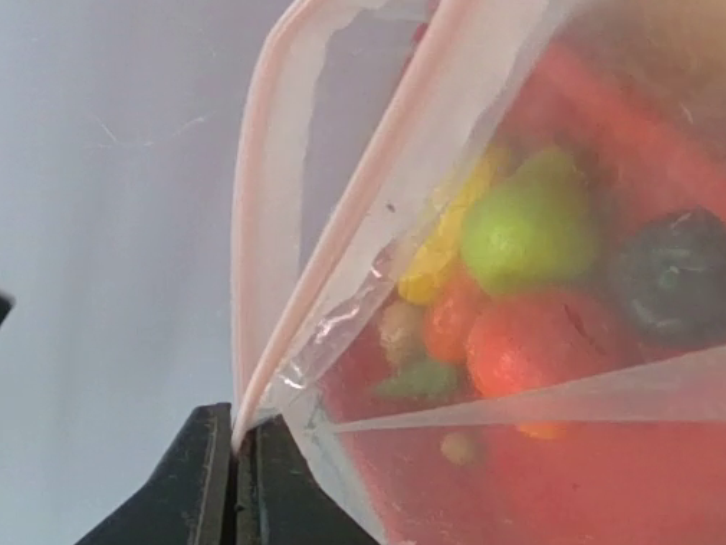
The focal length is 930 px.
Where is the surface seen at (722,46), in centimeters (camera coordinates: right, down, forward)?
(11.4, -7.2, 31.9)

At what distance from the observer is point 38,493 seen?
78.5 centimetres

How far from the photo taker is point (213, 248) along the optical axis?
0.724 m

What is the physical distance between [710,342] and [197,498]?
0.778 ft

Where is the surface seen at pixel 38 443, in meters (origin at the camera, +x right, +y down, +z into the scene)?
(-0.278, 0.146, 0.759)

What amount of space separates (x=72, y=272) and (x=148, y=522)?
63.2 cm

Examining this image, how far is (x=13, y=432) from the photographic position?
0.745 meters

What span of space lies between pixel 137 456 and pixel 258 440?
28.30 inches

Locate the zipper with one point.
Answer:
(275, 144)

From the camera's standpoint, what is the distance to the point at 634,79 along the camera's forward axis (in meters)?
0.314

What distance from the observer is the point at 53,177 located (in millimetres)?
648

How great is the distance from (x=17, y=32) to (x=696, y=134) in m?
0.448

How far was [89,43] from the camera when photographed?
24.03 inches

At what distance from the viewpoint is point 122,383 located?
0.758 meters

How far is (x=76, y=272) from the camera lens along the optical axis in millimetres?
691
